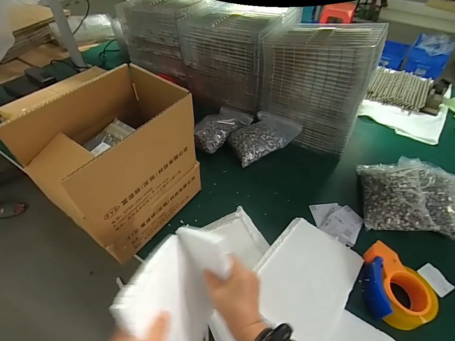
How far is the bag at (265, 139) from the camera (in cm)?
81.1
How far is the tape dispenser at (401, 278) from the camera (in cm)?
51.7
